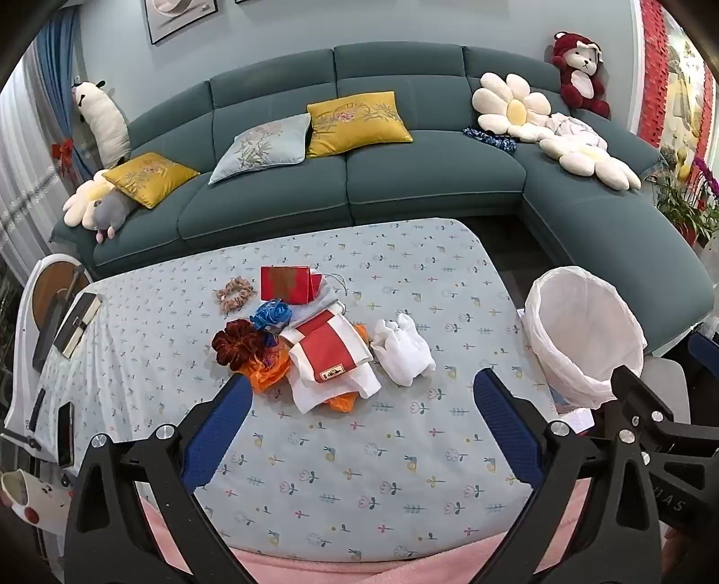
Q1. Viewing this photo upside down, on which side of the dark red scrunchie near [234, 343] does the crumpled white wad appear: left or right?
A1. Left.

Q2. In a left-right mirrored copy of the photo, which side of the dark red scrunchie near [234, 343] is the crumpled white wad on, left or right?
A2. Left.

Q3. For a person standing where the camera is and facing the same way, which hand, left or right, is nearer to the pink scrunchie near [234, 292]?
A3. Left.

